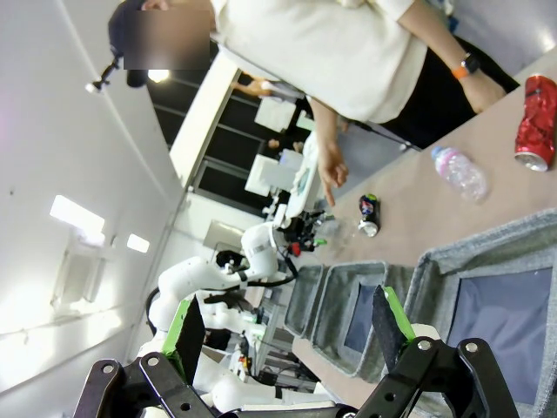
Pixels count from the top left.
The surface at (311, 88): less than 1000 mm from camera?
yes

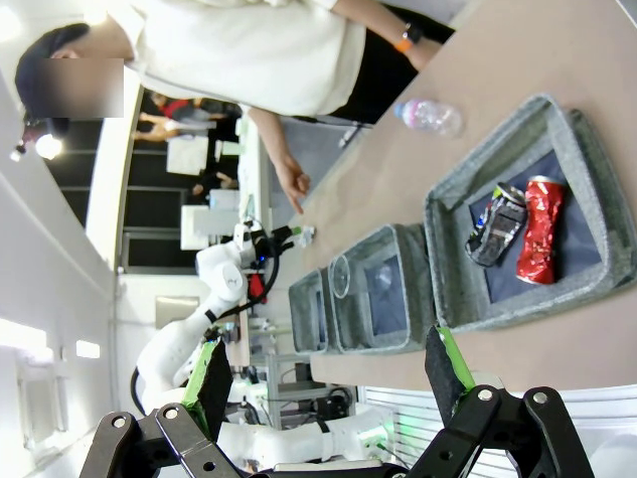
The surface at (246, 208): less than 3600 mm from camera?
yes

